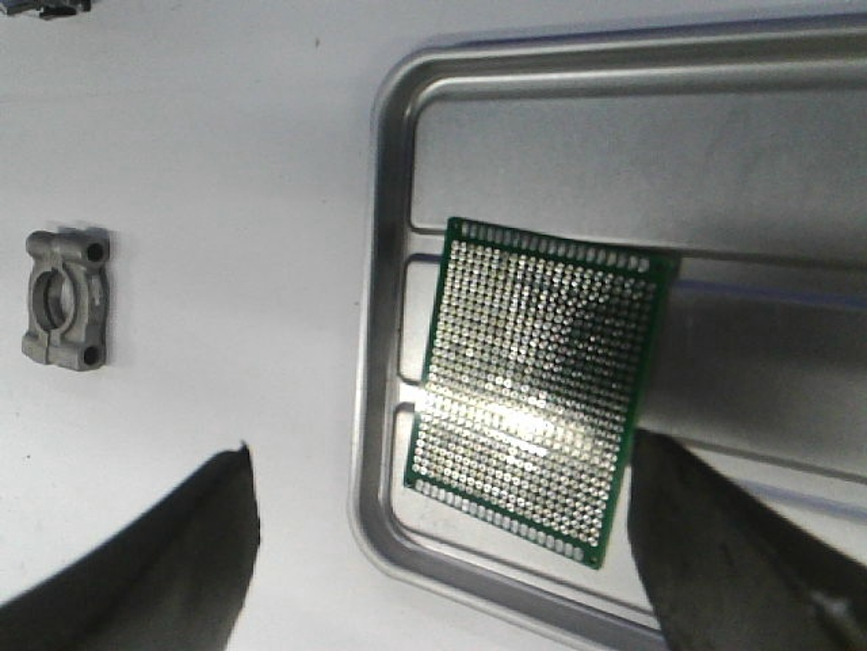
Looking at the image, how far left or right of the fingertips is the tray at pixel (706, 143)? In inches, please. Digits only. Count right as positive. Answer: +2.3
remaining fingertip advance to the tray? In inches, please. Digits only. Answer: 2.2
